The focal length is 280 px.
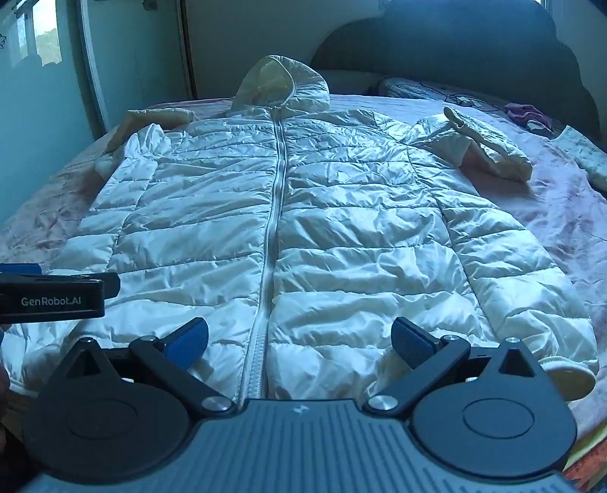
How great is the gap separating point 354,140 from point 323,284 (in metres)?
0.247

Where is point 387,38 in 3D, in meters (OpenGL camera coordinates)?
(0.448, 1.146, -1.131)

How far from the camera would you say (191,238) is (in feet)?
0.820

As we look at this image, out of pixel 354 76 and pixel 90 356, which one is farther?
pixel 354 76

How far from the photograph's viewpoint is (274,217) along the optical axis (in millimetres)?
260

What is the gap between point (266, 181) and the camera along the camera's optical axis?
30.9 cm

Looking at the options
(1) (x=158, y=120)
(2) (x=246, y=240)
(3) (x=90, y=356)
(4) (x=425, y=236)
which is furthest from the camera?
(1) (x=158, y=120)

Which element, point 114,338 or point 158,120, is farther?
point 158,120

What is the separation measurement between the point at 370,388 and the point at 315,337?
0.138 ft

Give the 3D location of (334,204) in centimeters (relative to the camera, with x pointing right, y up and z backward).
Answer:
(2.9, 4.5, -25.2)

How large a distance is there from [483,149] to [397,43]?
1.341m

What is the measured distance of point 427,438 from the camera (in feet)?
0.140

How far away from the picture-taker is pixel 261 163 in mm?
345

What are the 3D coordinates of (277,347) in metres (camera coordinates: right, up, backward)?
(-0.014, -0.051, -0.150)

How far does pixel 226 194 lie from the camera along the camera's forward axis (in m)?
0.294

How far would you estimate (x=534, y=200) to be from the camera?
0.247 meters

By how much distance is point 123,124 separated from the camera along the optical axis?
44.3 cm

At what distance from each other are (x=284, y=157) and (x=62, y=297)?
11.93 inches

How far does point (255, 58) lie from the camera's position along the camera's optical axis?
1.335 metres

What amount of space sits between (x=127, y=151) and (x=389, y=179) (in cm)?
38.0

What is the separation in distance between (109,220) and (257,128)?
279 mm

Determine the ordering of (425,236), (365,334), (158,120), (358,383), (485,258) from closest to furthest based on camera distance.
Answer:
(358,383)
(365,334)
(485,258)
(425,236)
(158,120)

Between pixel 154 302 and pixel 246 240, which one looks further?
pixel 246 240
